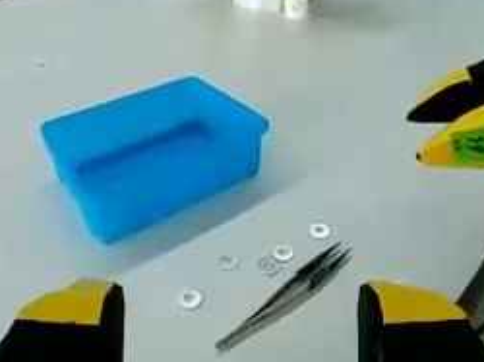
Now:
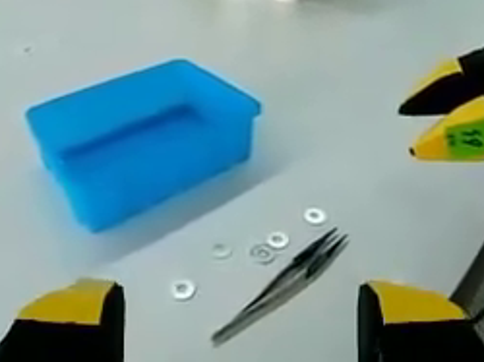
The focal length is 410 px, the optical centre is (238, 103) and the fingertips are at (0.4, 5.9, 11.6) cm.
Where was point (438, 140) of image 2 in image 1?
[444, 145]
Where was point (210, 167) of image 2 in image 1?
[219, 181]
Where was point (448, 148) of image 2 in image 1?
[453, 153]
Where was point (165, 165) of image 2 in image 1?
[175, 180]
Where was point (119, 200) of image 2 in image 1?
[130, 213]
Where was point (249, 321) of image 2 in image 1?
[252, 330]
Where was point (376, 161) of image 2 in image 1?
[382, 176]
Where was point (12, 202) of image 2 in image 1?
[26, 213]
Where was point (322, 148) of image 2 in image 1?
[330, 164]
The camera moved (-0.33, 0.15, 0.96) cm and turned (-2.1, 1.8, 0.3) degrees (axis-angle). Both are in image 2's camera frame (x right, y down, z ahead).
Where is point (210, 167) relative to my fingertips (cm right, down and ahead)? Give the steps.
In image 1: (219, 181)
Lens distortion: small
Corrected for the turn = (219, 181) rotated by (2.1, -1.8, -0.3) degrees = (207, 166)
Parallax in x = 207 − 210 = -3 px, too small to triangulate
Estimated depth ≈ 32.2 cm
Right of the camera = (x − centre x) × depth / focal length = (210 − 238) × 32.2 / 410 = -2.2 cm
Down from the camera = (y − centre y) × depth / focal length = (167 − 103) × 32.2 / 410 = 5.0 cm
From the fingertips = (right, down, depth) − fingertips = (-2.2, 5.0, 32.2) − (0.4, 5.9, 11.6) = (-2.6, -0.9, 20.6) cm
Is that point where the fingertips would close? no
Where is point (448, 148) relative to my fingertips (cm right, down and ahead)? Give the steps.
In image 1: (453, 153)
Lens distortion: too large to triangulate
Estimated depth ≈ 18.3 cm
Right of the camera ≈ 10.4 cm
Down from the camera ≈ 2.2 cm
From the fingertips = (right, down, depth) − fingertips = (10.4, 2.2, 18.3) − (0.4, 5.9, 11.6) = (10.0, -3.7, 6.7) cm
Is that point where the fingertips would close? no
